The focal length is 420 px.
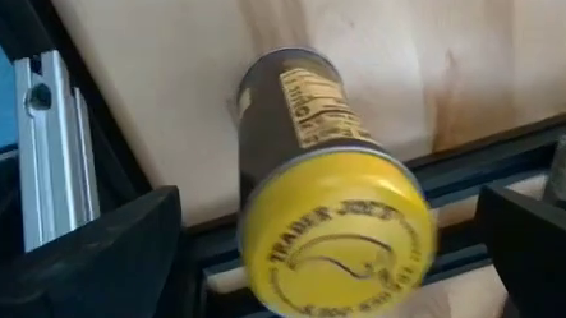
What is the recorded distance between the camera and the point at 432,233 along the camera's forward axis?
0.336ft

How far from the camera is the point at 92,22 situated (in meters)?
0.166

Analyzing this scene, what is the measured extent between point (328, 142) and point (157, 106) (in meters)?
0.110

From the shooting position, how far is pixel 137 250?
0.084 m

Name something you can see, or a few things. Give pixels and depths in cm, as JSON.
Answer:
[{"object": "rail", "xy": [58, 147], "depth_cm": 16.1}, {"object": "yellow lid", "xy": [330, 229], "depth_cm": 9.4}]

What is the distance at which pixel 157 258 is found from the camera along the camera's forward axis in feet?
0.304

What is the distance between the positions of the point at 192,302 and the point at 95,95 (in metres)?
0.104

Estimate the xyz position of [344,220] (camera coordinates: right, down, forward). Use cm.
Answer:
(1.4, 1.4, 9.4)

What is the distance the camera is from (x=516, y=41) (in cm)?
18.9

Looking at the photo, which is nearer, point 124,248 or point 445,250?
point 124,248

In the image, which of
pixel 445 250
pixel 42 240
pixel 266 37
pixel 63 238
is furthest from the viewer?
pixel 445 250

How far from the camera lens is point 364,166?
0.095 metres

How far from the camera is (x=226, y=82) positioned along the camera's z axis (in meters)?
0.185

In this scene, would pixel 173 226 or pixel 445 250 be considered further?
pixel 445 250

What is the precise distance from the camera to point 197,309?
20.1cm

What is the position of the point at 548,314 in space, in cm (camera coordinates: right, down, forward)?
(5.7, 3.3, 8.8)

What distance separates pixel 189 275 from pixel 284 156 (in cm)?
12.4

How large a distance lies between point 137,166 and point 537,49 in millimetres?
201
